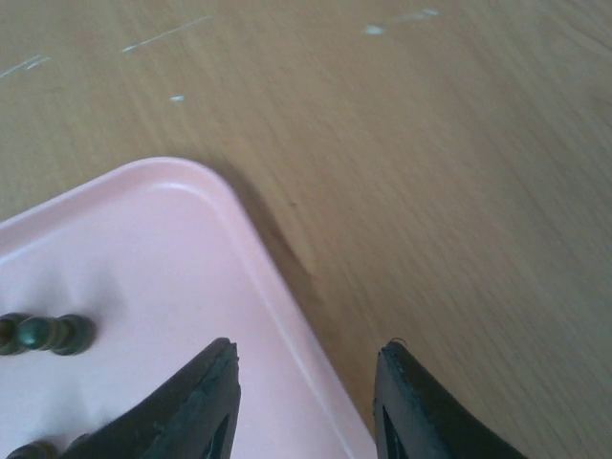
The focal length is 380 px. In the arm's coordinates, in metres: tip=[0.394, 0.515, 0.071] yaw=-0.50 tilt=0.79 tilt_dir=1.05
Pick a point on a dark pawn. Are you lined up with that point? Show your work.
Dark pawn: at (11, 346)
Going straight down, the gripper lands at: (308, 361)
Offset right in the picture ≈ -0.107 m
Offset up in the picture ≈ 0.003 m
Picture right, in the arm's axes = (cos(yaw), sin(yaw)) = (cos(-0.50), sin(-0.50)) = (0.878, -0.479)
Picture up, in the arm's axes = (-sin(yaw), cos(yaw)) = (0.479, 0.878)
Move = offset right × picture right + offset up × picture up = -0.107 × (0.878, -0.479) + 0.003 × (0.479, 0.878) = (-0.093, 0.054) m
Goal = tip + move = (0.394, 0.515) + (-0.093, 0.054) = (0.301, 0.569) m
Length of the move = √((-0.093)² + 0.054²) = 0.108 m
Lined up (within 0.02 m)? 0.108 ≥ 0.02, so no
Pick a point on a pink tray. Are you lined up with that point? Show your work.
Pink tray: at (151, 251)
Going straight down, the gripper lands at: (308, 361)
Offset right in the picture ≈ -0.065 m
Offset up in the picture ≈ 0.042 m
Picture right, in the arm's axes = (cos(yaw), sin(yaw)) = (cos(-0.50), sin(-0.50)) = (0.878, -0.479)
Picture up, in the arm's axes = (-sin(yaw), cos(yaw)) = (0.479, 0.878)
Move = offset right × picture right + offset up × picture up = -0.065 × (0.878, -0.479) + 0.042 × (0.479, 0.878) = (-0.037, 0.068) m
Goal = tip + move = (0.394, 0.515) + (-0.037, 0.068) = (0.357, 0.583) m
Length of the move = √((-0.037)² + 0.068²) = 0.077 m
Lined up (within 0.02 m)? 0.077 ≥ 0.02, so no
